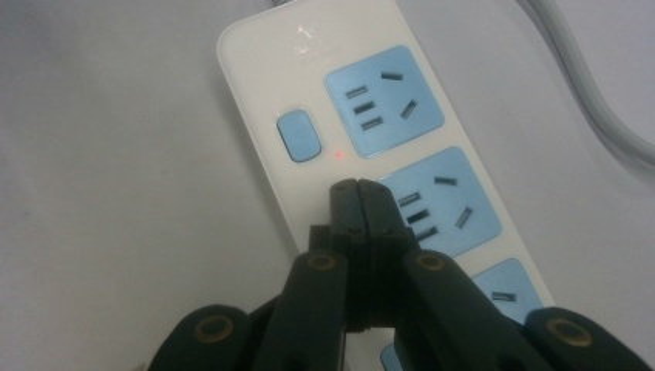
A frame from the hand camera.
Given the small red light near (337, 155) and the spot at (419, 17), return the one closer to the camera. small red light near (337, 155)
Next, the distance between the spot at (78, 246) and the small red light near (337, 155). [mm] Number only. 112
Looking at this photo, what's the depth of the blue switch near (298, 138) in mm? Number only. 116
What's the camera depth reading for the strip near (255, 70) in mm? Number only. 120
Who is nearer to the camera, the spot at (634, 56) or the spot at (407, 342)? spot at (407, 342)
